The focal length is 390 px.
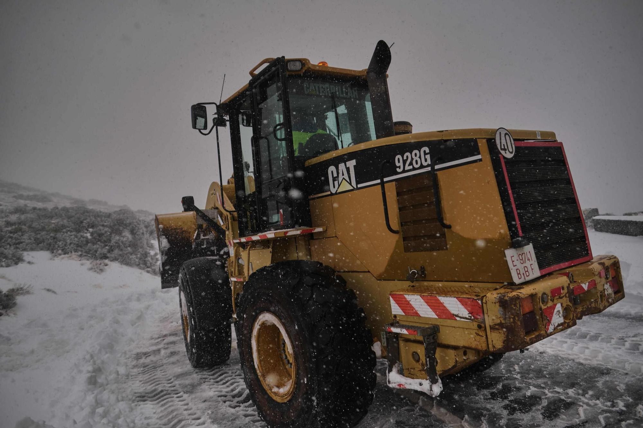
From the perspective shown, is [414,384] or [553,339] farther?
[553,339]

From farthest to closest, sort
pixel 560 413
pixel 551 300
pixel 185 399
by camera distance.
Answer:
pixel 185 399 > pixel 560 413 > pixel 551 300

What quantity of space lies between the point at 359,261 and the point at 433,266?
614 mm

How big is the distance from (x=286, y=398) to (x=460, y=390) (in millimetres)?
1548

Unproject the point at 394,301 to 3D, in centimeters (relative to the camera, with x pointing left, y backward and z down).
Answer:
(-48, -256, 58)

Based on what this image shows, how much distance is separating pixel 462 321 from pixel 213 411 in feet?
7.92

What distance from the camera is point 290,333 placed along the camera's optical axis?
275cm

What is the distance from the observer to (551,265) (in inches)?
101

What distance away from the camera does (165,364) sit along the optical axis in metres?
4.90

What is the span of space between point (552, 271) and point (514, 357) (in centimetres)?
183

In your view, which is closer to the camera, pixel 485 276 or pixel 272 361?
pixel 485 276

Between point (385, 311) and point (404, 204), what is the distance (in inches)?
32.4

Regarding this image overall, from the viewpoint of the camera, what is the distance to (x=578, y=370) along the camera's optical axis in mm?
3455

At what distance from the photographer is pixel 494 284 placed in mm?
2295

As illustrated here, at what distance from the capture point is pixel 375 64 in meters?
3.09

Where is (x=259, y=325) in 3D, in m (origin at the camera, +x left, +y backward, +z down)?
(0.50, -3.15, 0.90)

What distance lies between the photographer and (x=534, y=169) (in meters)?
2.65

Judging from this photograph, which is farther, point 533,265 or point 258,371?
point 258,371

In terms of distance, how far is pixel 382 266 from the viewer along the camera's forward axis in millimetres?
2809

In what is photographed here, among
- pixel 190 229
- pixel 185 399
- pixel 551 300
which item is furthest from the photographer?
pixel 190 229

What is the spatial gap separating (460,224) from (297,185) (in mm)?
1412

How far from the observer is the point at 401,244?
2688 millimetres

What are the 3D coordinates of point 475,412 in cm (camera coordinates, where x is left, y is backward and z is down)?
(-116, -296, 151)
